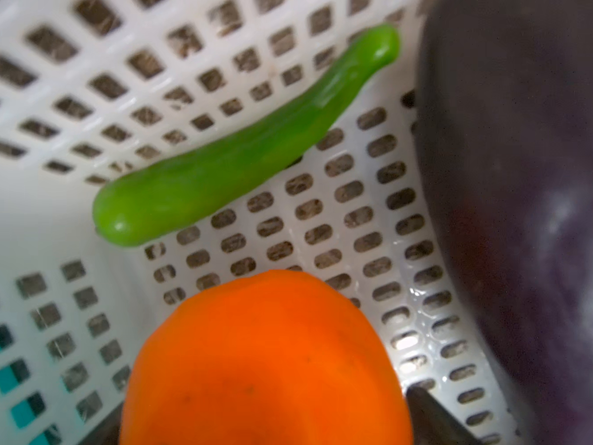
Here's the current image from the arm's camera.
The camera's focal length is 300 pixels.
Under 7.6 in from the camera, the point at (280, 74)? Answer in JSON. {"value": true}
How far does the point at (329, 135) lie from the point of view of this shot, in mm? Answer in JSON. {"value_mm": 109}
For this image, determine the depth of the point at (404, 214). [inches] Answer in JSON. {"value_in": 4.4}
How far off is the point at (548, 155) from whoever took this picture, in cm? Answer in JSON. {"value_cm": 6.5}
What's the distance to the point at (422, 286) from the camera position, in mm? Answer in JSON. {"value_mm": 114}
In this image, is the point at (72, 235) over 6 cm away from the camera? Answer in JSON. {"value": true}
